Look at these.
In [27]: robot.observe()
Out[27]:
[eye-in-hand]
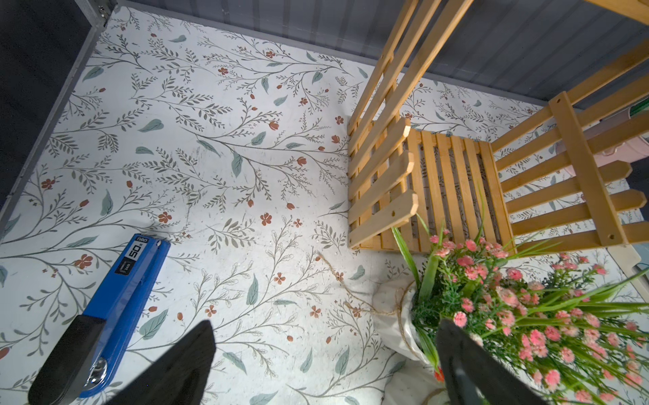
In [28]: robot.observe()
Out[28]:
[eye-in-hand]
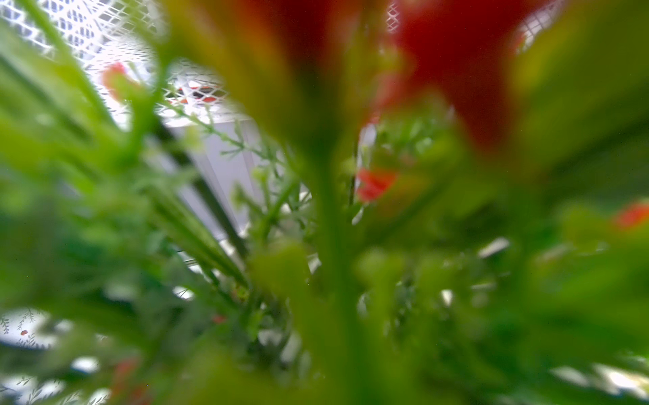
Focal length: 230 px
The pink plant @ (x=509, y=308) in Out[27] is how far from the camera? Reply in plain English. The depth of the pink plant @ (x=509, y=308) in Out[27] is 18.6 centimetres.
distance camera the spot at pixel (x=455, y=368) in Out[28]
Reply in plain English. From the lens, the spot at pixel (x=455, y=368) in Out[28] is about 8.1 centimetres away.
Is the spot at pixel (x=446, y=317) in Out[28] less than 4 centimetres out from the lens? No.
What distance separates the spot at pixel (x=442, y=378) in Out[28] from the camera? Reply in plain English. The camera sees the spot at pixel (x=442, y=378) in Out[28] at a depth of 8.1 centimetres.
